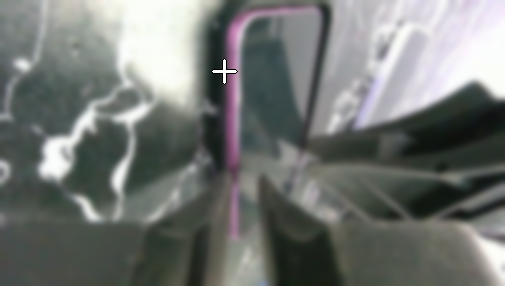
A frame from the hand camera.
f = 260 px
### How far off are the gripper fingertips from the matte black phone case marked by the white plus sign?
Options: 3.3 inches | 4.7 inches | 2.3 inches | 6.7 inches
2.3 inches

